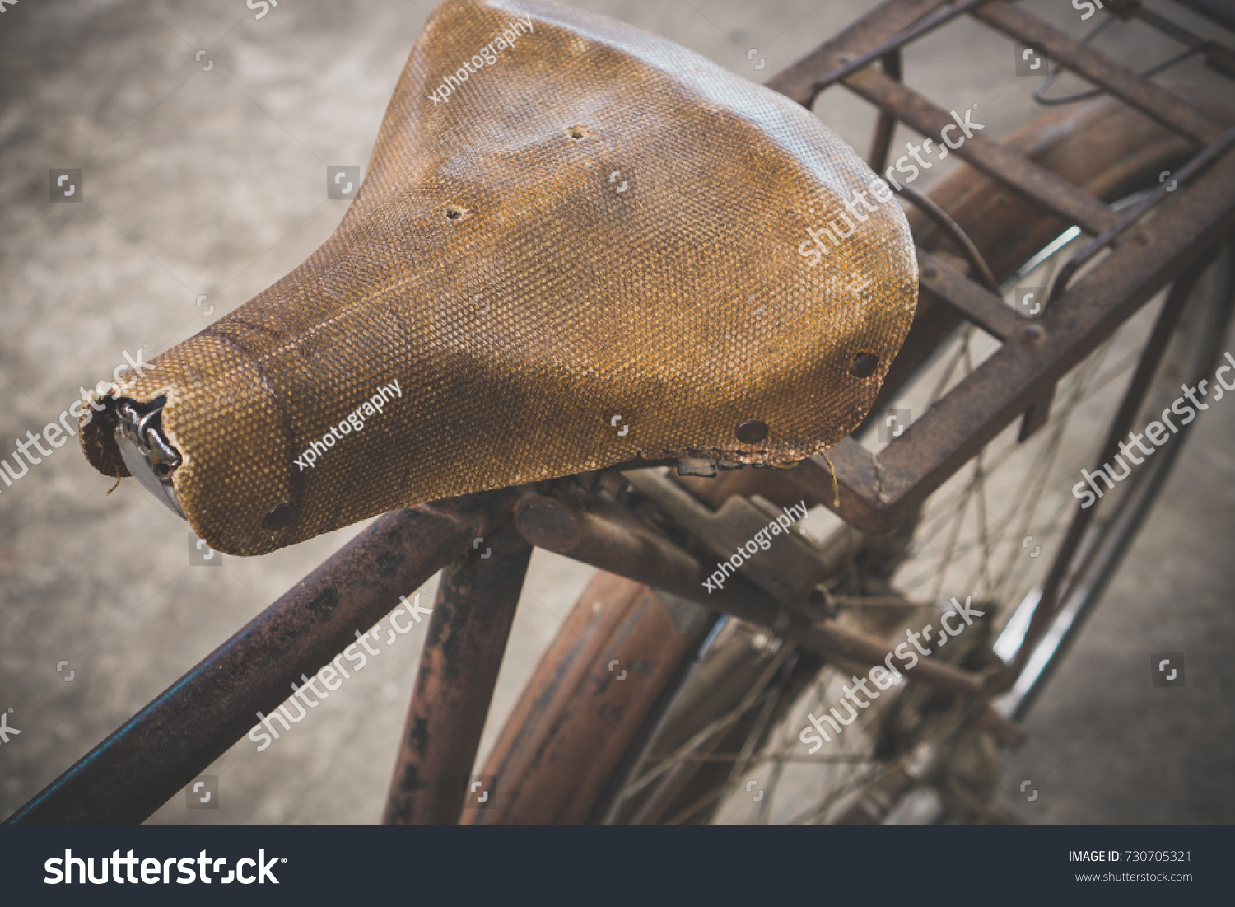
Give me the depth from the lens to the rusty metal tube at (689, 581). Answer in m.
0.638 m or so.
